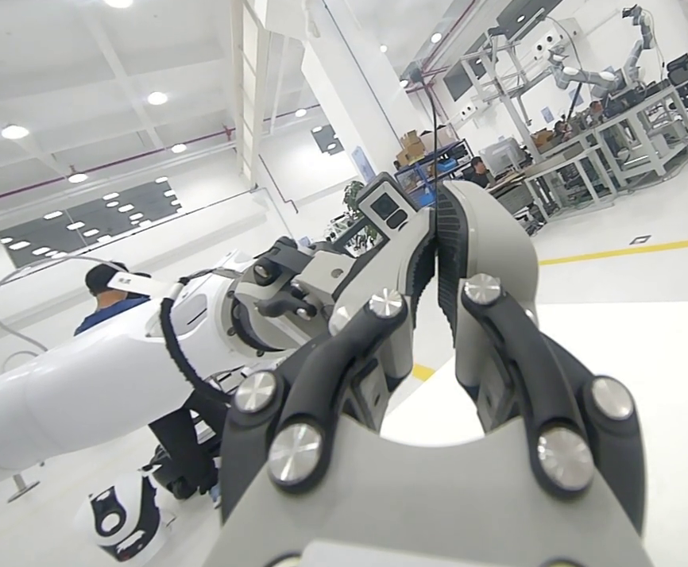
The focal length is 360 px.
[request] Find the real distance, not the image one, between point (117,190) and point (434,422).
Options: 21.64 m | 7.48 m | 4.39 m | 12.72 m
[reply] 7.48 m
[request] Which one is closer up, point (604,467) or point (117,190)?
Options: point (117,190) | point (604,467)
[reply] point (604,467)
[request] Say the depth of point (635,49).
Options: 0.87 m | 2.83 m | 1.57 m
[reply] 2.83 m
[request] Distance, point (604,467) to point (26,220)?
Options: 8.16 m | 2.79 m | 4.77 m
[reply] 8.16 m
